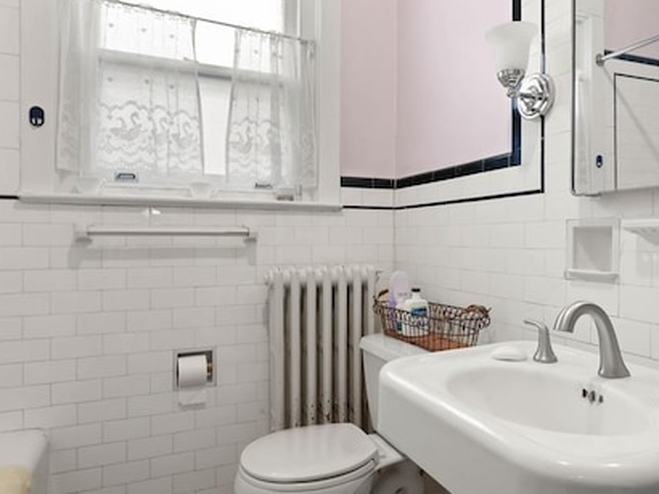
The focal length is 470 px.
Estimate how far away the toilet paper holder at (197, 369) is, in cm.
184.0
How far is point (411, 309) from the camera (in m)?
1.681
